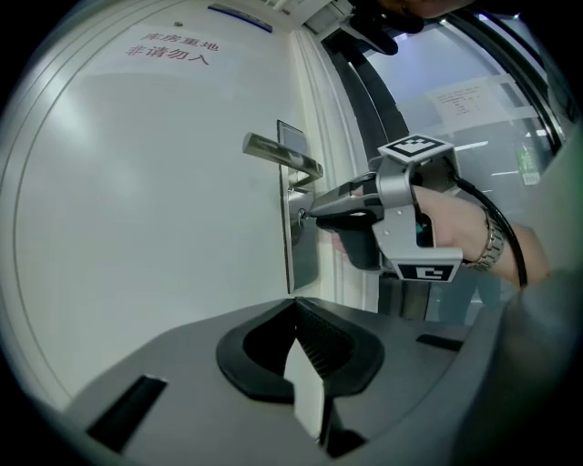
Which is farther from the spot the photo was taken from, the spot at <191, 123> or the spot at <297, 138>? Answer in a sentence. Of the spot at <191, 123> and the spot at <297, 138>, the more distant from the viewpoint is the spot at <297, 138>.
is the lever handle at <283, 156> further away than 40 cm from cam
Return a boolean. false
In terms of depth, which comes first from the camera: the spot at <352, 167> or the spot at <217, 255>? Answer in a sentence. Looking at the spot at <352, 167> and the spot at <217, 255>, what sits nearer the lens is the spot at <217, 255>.
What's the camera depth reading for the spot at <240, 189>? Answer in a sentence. The camera depth at the spot at <240, 189> is 18.4 cm.
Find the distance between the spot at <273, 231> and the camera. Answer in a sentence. From where the picture was taken, the spot at <273, 231> is about 21.3 cm away.
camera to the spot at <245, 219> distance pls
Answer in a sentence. Along the camera's viewing axis, the spot at <245, 219> is 18.6 cm out.
